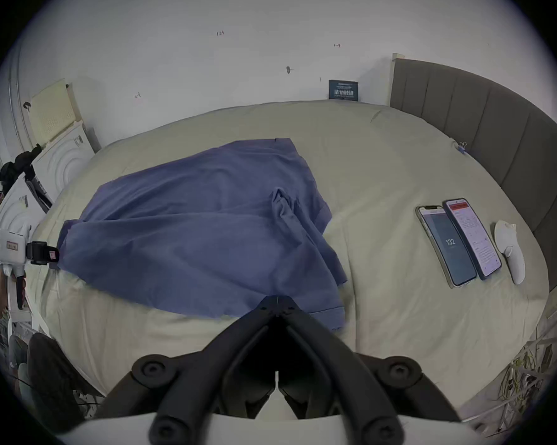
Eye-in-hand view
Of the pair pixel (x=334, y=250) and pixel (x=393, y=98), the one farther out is pixel (x=393, y=98).
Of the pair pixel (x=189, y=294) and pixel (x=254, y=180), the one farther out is pixel (x=254, y=180).
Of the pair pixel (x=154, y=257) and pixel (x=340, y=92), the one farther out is pixel (x=340, y=92).
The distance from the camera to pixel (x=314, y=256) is 19 centimetres.
